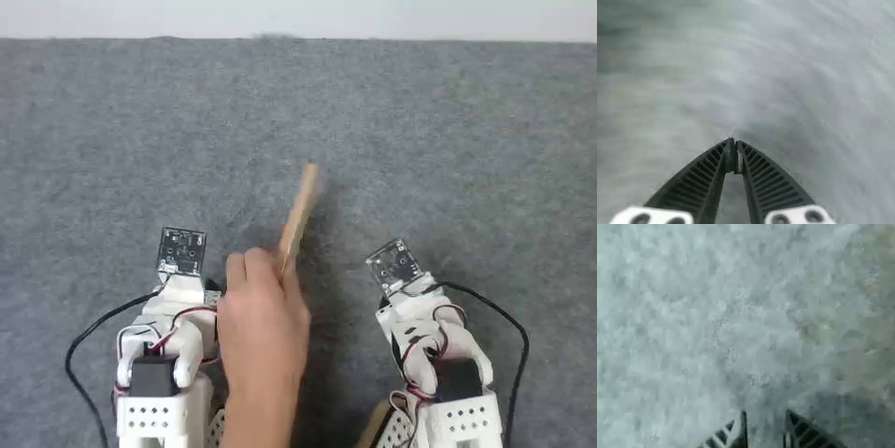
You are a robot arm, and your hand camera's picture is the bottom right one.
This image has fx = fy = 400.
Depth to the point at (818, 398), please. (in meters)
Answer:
0.152 meters
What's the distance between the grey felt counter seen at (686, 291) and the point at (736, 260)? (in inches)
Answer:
1.0 inches
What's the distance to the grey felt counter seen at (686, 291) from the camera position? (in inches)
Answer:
6.9 inches
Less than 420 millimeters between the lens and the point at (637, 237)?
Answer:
Yes
